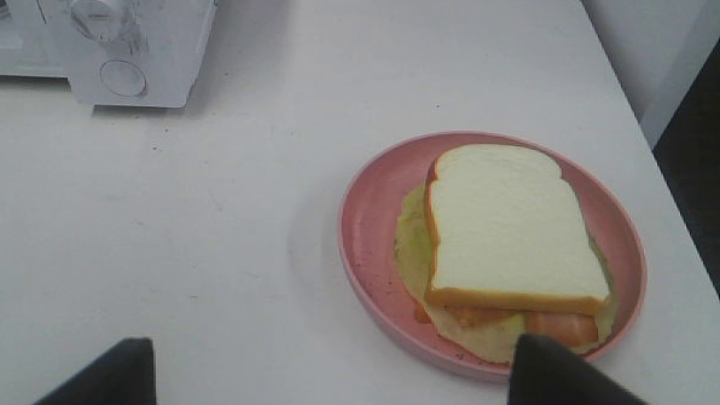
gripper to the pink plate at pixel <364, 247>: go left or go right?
right
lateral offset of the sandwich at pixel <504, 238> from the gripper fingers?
right by 11.5 cm
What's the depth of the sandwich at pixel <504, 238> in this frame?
38.7 cm
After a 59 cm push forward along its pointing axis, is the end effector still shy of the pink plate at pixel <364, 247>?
no
